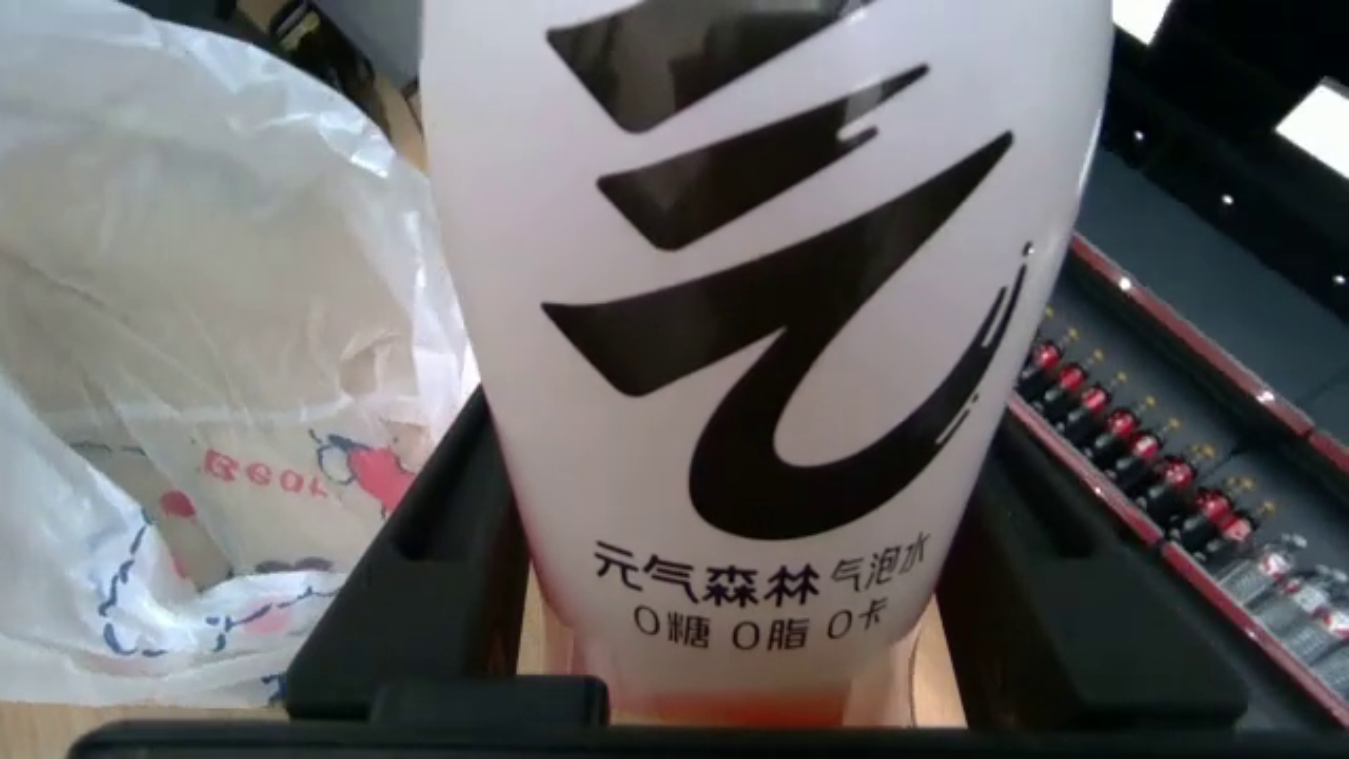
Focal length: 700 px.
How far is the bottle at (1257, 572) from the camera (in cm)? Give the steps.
Physical size ~ 20.1 cm
Endpoints: (1230, 593), (1304, 537)
Size in pixels = sqrt((1304 - 1230)**2 + (593 - 537)**2) = 93 px
Depth = focal length * physical size / size in pixels = 700 * 20.1 / 93 = 151.3 cm
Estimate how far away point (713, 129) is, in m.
0.054
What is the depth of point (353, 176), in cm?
34.2
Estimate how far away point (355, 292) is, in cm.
38.6
